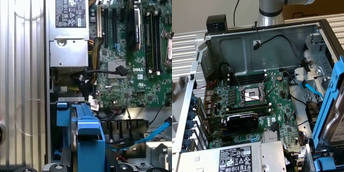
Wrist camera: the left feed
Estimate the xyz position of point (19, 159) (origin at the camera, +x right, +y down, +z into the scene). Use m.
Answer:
(-0.166, 0.185, 0.449)

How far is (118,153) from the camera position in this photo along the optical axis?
359 mm

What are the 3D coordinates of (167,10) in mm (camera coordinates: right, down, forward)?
(206, -193, 475)

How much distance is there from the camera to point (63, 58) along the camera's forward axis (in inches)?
11.72

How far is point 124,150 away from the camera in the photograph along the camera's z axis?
36.8 centimetres

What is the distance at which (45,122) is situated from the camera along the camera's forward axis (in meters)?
0.288

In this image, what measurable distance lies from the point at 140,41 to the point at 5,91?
1.119 feet

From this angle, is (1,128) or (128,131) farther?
(1,128)

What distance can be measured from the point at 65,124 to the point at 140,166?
183 millimetres

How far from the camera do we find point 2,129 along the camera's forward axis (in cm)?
43.4

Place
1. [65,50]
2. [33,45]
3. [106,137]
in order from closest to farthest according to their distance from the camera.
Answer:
[65,50]
[106,137]
[33,45]

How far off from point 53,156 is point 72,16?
0.813ft

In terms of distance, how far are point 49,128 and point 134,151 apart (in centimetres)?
18.9

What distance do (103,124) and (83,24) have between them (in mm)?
199

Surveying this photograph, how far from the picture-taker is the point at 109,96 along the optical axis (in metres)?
0.456

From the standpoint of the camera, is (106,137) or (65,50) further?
(106,137)

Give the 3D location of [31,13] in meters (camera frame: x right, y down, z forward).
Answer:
(-0.141, -0.188, 0.462)

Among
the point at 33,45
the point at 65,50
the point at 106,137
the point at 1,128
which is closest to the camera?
the point at 65,50

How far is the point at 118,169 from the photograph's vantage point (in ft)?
0.323

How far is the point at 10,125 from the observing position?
0.450 m

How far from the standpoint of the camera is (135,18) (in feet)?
1.291

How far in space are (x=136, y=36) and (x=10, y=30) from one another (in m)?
0.310

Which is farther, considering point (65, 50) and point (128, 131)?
point (128, 131)
